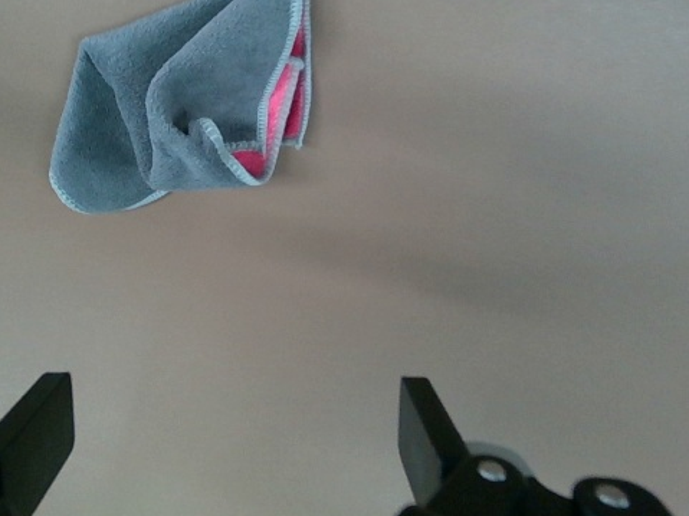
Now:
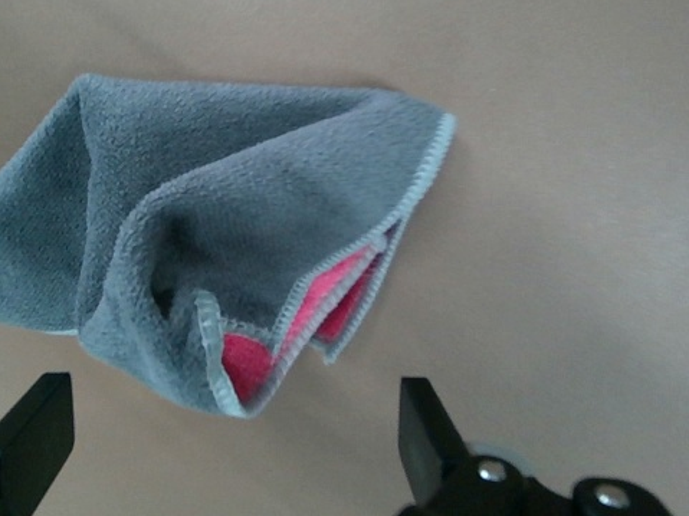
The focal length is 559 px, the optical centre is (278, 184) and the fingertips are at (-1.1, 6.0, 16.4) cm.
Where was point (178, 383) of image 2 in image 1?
[207, 164]
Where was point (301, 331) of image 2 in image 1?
[275, 135]
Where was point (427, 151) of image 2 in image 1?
out of view
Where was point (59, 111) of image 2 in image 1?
[79, 68]
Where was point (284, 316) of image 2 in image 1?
[260, 129]
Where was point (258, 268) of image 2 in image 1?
[231, 104]
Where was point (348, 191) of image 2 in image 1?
[257, 35]
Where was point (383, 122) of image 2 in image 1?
out of view
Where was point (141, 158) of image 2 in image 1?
[140, 71]
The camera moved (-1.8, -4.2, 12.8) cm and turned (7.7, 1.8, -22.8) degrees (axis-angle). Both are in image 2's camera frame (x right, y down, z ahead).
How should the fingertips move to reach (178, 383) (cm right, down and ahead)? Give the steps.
In image 1: (207, 164)
Lens distortion: small
With the camera's turn undone = (207, 164) rotated by (-7.7, -1.8, 22.8) degrees = (188, 208)
Shift in y = 208 - 383 = -175 px
Pixels from centre = 208 - 184 = 24 px
Depth = (focal length · move down - pixels from centre · move ahead) / shift = (559 · (-4.2) - 24 · 12.8) / (-175) = (-2347.8 - 307.2) / (-175) = -2655 / (-175) = 15.2 cm
Right of the camera = (x - centre x) · depth / focal length = (178 - 278) · 15.2 / 559 = -2.7 cm
Down from the camera = (y - centre y) · depth / focal length = (383 - 184) · 15.2 / 559 = 5.4 cm
From the fingertips = (right, down, depth) - fingertips = (-2.7, 5.4, 15.2) - (-1.1, 6.0, 16.4) = (-1.6, -0.6, -1.2) cm
Between the fingers? yes
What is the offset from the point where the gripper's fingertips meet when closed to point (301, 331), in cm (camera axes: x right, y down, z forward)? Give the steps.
In image 1: (275, 135)
Lens distortion: small
With the camera's turn undone = (275, 135) rotated by (-7.7, -1.8, 22.8) degrees = (262, 208)
Shift in y = 208 - 331 = -123 px
Pixels from centre = 208 - 184 = 24 px
Depth = (focal length · move down - pixels from centre · move ahead) / shift = (559 · (-4.2) - 24 · 12.8) / (-123) = (-2347.8 - 307.2) / (-123) = -2655 / (-123) = 21.6 cm
Right of the camera = (x - centre x) · depth / focal length = (301 - 278) · 21.6 / 559 = 0.9 cm
Down from the camera = (y - centre y) · depth / focal length = (331 - 184) · 21.6 / 559 = 5.7 cm
From the fingertips = (right, down, depth) - fingertips = (0.9, 5.7, 21.6) - (-1.1, 6.0, 16.4) = (2.0, -0.3, 5.2) cm
Between the fingers? no
